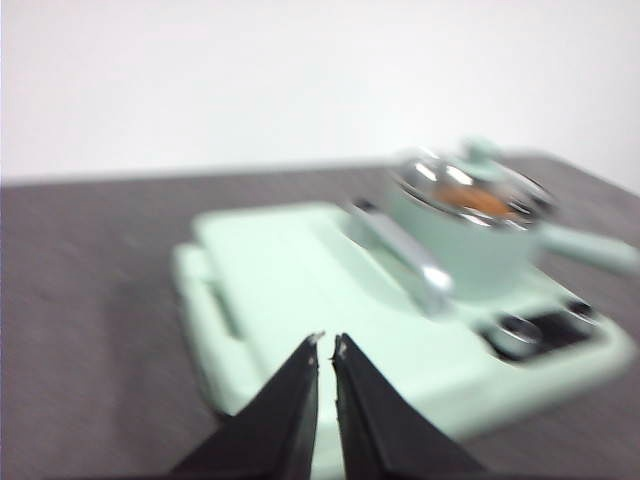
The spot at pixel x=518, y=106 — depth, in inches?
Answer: Close to 39.8in.
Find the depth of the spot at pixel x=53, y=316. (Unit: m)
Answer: It's about 0.423m away.
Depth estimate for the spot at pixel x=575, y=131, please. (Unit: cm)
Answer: Roughly 113.9cm.
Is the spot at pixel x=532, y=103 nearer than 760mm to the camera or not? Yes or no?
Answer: no
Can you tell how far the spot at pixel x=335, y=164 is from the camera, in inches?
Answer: The camera is 34.1in from the spot at pixel x=335, y=164.
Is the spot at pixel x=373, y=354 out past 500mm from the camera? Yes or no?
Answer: no
